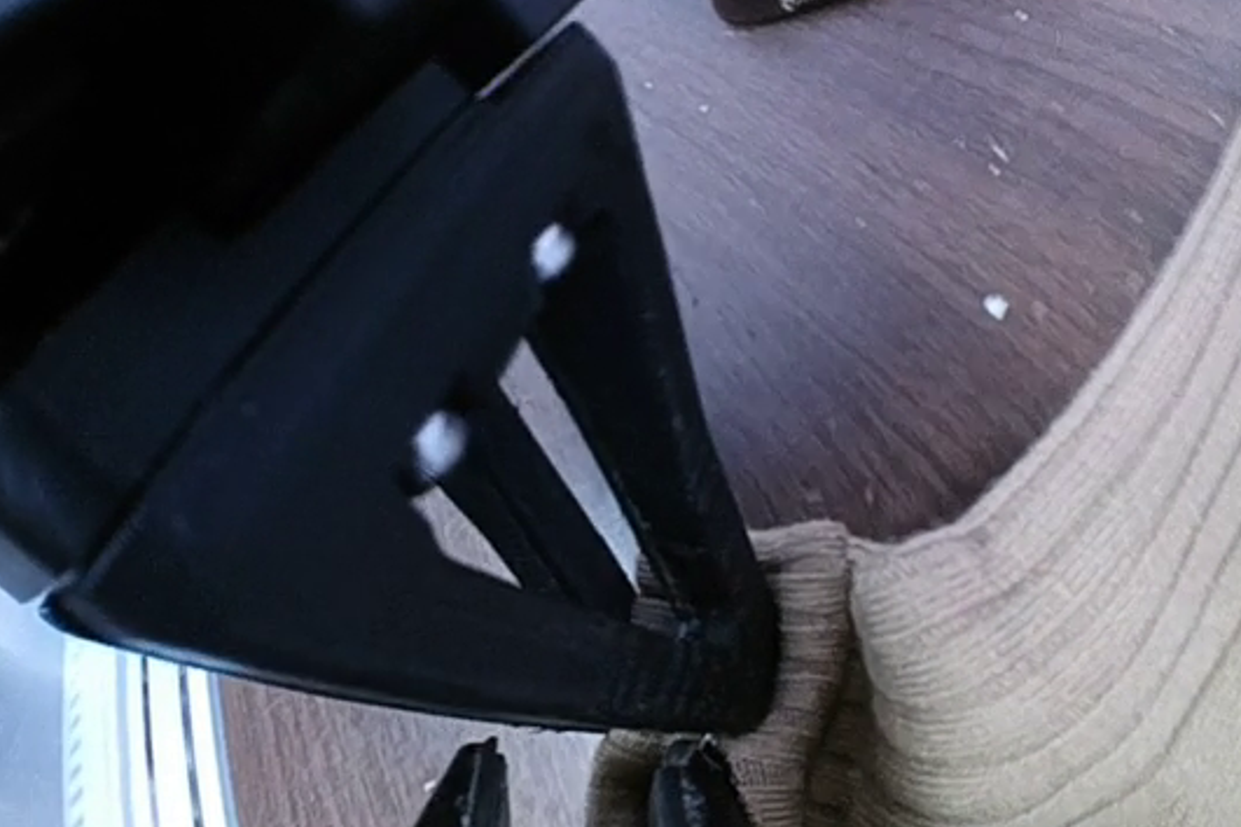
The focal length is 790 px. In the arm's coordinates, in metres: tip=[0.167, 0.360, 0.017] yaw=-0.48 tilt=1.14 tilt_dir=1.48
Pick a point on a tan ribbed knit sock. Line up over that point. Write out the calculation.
Tan ribbed knit sock: at (1073, 741)
Where the gripper would land: (618, 778)
Error right in the image ≈ 0.058 m
Error up in the image ≈ -0.004 m
Image right, in the arm's axes = (cos(yaw), sin(yaw)) = (cos(-0.48), sin(-0.48)) = (0.887, -0.462)
Image up, in the arm's axes = (-sin(yaw), cos(yaw)) = (0.462, 0.887)
Move = error right × image right + error up × image up = 0.058 × (0.887, -0.462) + (-0.004) × (0.462, 0.887) = (0.050, -0.030) m
New position = tip + move = (0.167, 0.360) + (0.050, -0.030) = (0.217, 0.330) m
Length of the move = √(0.050² + (-0.030)²) = 0.058 m
Lined up before the move (within 0.02 m)? 0.058 ≥ 0.02, so no
